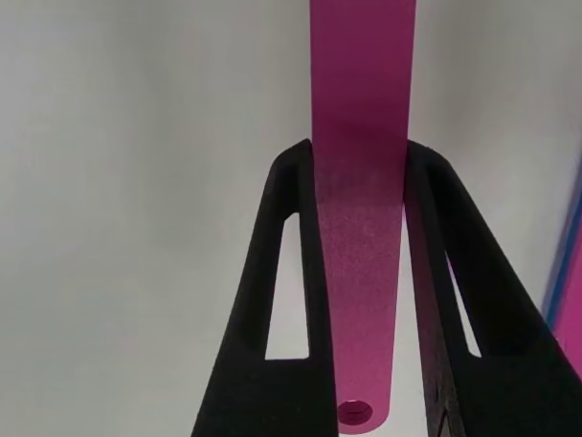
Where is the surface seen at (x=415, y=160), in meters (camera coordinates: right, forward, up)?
(0.025, 0.120, 0.011)

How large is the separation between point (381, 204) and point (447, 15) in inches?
2.85

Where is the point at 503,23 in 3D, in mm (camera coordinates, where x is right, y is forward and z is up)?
(61, 170, 55)

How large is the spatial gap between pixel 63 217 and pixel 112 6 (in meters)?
0.064

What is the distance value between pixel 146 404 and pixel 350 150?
131 millimetres

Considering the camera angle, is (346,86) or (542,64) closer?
(346,86)

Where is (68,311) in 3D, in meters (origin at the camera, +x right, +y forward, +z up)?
(-0.070, 0.198, -0.029)

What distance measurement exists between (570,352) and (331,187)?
11.9cm

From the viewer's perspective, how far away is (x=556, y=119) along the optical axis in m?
0.180

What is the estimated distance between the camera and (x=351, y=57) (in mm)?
112

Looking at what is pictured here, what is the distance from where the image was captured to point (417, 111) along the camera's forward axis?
0.178 m

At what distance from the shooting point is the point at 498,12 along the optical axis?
169 millimetres

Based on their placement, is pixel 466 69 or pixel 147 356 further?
pixel 147 356

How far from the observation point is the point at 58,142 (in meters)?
0.180

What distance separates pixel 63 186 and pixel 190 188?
37mm

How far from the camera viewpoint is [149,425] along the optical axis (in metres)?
0.214

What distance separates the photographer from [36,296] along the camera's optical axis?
0.197 m

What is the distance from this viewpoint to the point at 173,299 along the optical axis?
19.8 cm

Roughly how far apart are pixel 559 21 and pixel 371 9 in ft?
0.295

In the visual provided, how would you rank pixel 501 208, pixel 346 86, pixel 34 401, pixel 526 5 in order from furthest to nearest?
pixel 34 401, pixel 501 208, pixel 526 5, pixel 346 86

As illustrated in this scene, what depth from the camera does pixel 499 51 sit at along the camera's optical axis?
0.173 m

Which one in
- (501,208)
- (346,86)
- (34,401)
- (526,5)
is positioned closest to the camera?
(346,86)

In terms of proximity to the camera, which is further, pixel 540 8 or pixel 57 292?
pixel 57 292
